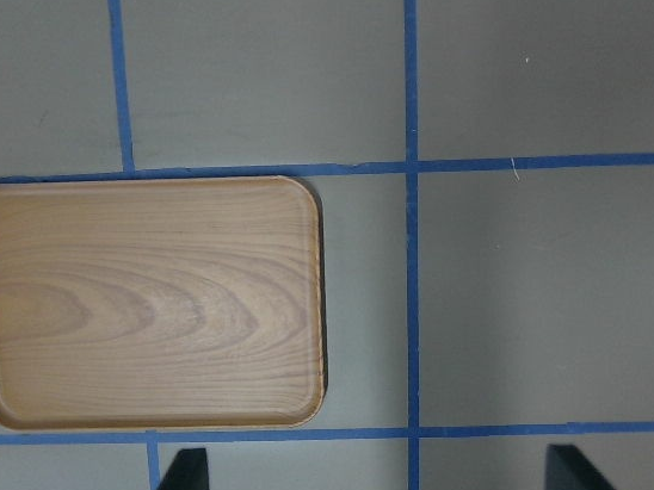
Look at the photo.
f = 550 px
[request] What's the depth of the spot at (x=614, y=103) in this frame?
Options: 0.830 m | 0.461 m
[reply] 0.461 m
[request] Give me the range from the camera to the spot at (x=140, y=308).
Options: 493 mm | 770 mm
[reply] 493 mm
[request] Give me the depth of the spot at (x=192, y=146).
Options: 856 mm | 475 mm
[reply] 475 mm
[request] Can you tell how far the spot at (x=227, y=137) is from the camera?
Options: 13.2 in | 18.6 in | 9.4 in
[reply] 18.6 in
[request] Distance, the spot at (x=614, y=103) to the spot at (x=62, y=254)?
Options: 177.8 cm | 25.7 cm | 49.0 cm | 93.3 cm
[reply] 49.0 cm
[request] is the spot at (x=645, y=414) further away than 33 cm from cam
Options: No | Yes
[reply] Yes
